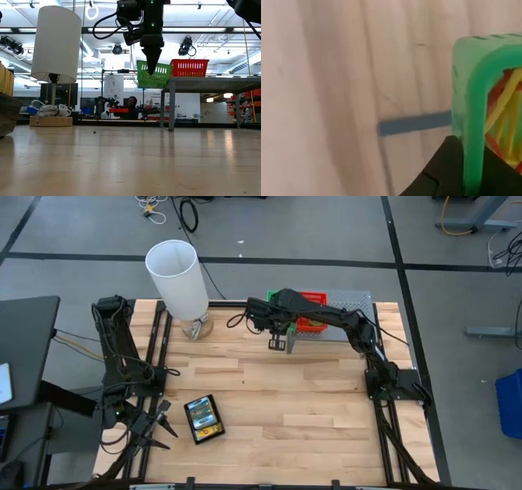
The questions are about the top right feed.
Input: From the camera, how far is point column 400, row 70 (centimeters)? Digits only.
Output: 26.5
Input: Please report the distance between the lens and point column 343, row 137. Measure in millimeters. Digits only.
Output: 278
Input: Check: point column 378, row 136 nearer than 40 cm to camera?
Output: yes
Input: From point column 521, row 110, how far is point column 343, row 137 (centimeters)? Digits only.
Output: 18.2
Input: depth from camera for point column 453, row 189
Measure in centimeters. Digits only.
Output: 6.5
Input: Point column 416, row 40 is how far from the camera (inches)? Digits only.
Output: 10.2
